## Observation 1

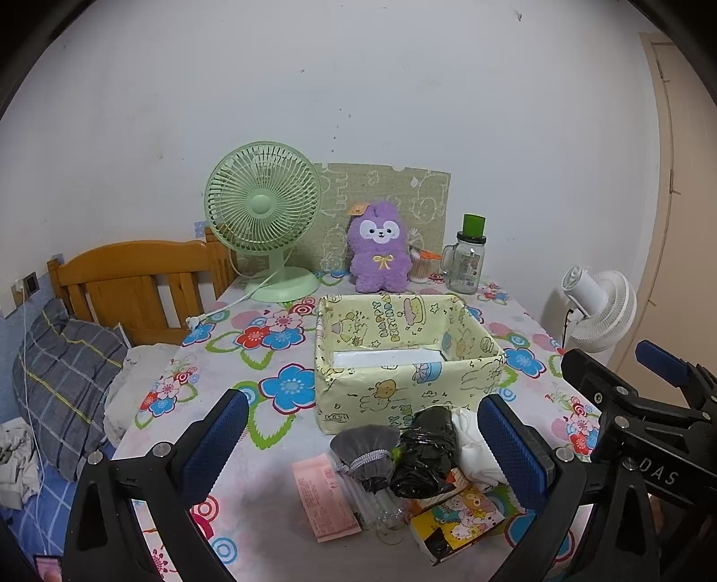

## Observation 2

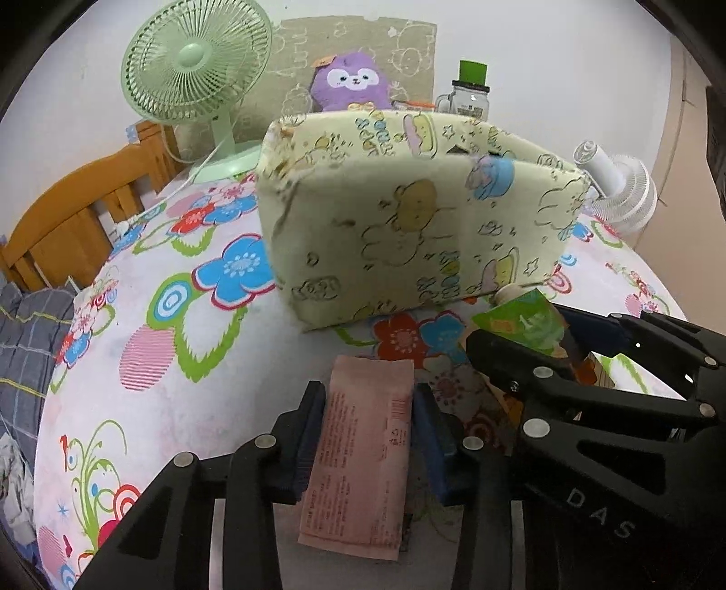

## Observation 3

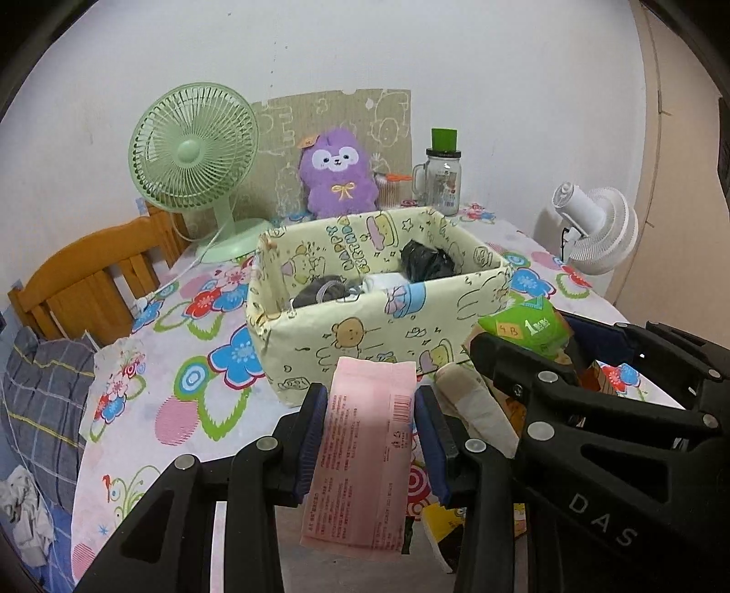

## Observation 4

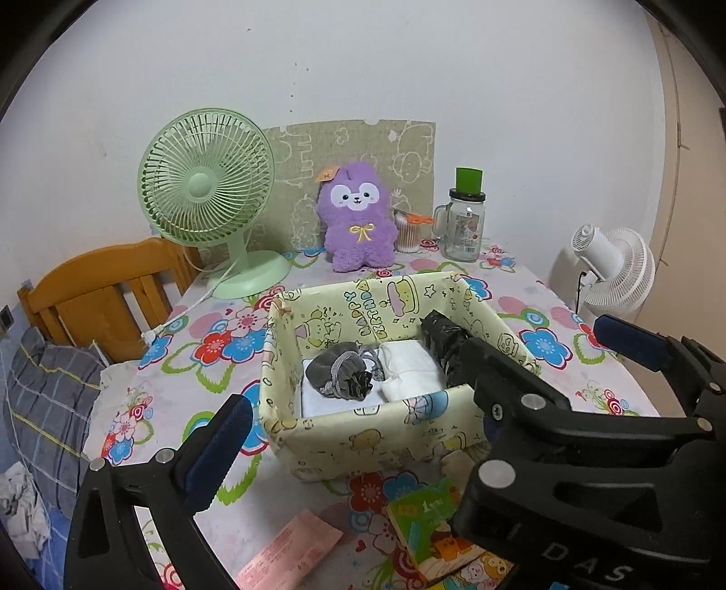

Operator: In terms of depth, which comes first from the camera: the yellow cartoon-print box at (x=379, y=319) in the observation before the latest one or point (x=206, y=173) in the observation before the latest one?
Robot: the yellow cartoon-print box at (x=379, y=319) in the observation before the latest one
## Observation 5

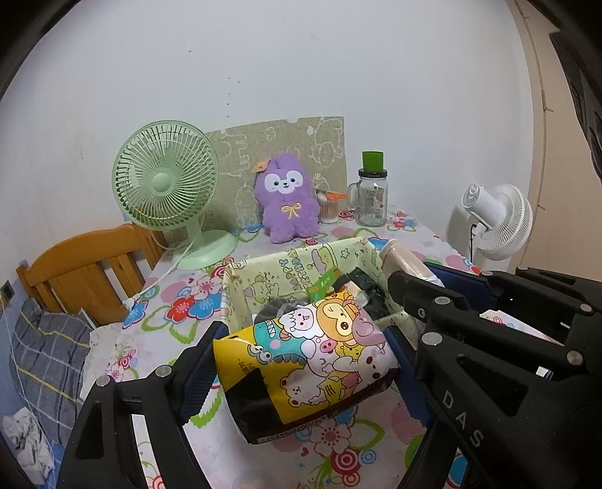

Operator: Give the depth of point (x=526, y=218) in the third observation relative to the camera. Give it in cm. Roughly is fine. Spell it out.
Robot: seventy-four centimetres
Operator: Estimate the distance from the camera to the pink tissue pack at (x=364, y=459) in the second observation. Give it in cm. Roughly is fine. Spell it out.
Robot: ten centimetres
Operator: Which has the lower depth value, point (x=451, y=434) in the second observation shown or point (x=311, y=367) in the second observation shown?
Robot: point (x=451, y=434) in the second observation shown
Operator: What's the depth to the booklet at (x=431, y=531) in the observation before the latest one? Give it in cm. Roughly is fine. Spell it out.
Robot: fifteen centimetres
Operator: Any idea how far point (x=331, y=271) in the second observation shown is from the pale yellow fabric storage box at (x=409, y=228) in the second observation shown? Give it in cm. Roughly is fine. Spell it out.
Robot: four centimetres
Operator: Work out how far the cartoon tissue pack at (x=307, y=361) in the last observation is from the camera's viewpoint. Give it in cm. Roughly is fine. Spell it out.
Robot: nine centimetres
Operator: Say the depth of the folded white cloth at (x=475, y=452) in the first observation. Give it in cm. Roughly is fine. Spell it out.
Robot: twenty-one centimetres
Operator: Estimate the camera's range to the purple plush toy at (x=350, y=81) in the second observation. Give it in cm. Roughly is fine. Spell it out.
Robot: thirty-five centimetres
